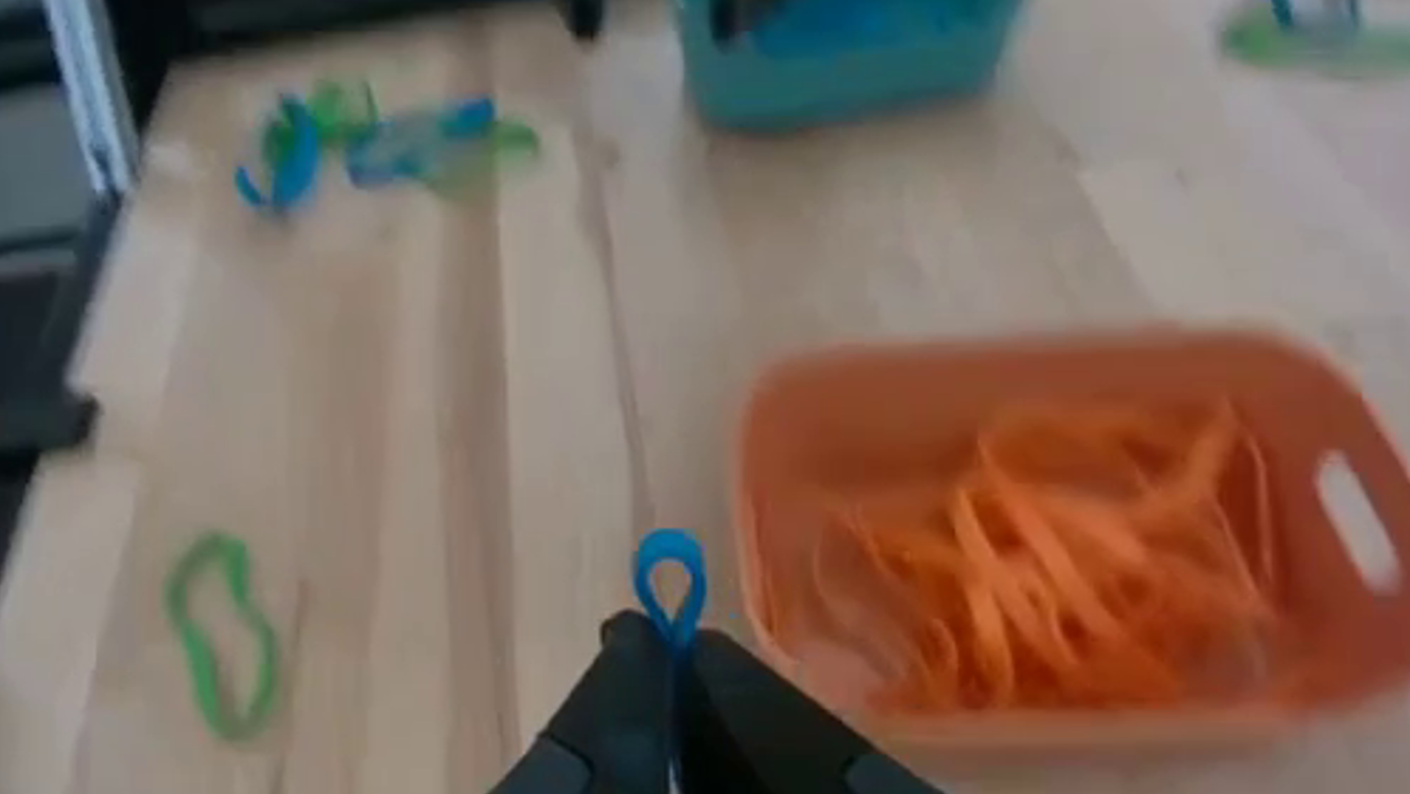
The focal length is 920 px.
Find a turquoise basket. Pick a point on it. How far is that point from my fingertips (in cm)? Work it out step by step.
Where the fingertips would meet: pixel (685, 656), depth ≈ 10.9 cm
Turquoise basket: pixel (866, 46), depth ≈ 37.5 cm
Ahead = object depth - fingertip depth = 37.5 - 10.9 = 26.6 cm
Right of the fingertips ≈ 10.0 cm
Down from the fingertips ≈ -20.5 cm
Total distance = sqrt(ahead^2 + right^2 + down^2) = sqrt(26.6^2 + 10.0^2 + (-20.5)^2) = 35.0 cm
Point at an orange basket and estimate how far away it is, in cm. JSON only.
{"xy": [866, 413], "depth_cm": 26.5}
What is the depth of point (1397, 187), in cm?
33.9
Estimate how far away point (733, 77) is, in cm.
38.5
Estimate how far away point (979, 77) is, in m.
0.396
